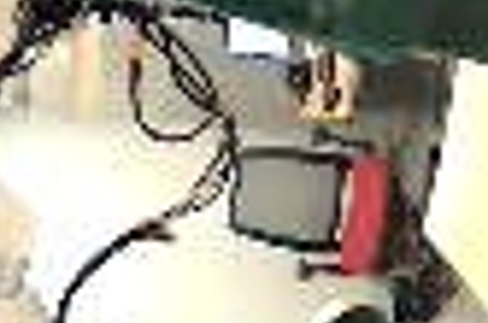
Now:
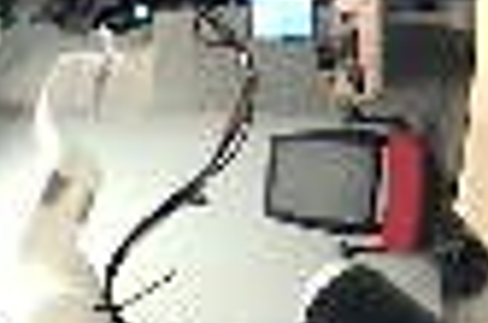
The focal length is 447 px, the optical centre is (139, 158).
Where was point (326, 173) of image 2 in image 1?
[286, 190]
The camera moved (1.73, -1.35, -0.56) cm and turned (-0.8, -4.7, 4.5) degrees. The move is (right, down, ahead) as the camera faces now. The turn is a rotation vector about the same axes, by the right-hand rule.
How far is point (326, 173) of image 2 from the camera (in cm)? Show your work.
Match in image 1: (286, 190)
Lens distortion: too large to triangulate
Estimated depth: about 196.5 cm
